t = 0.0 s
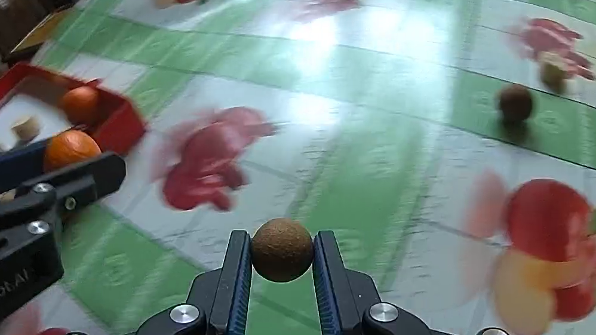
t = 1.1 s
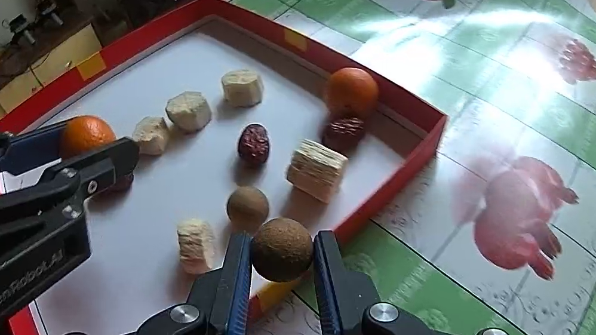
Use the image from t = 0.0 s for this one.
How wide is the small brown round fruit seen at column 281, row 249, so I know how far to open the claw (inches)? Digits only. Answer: 0.8
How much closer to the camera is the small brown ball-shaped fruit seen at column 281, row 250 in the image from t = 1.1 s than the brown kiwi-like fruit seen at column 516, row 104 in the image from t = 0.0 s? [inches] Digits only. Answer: 2.9
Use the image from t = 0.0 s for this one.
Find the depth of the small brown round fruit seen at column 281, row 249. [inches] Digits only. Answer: 4.4
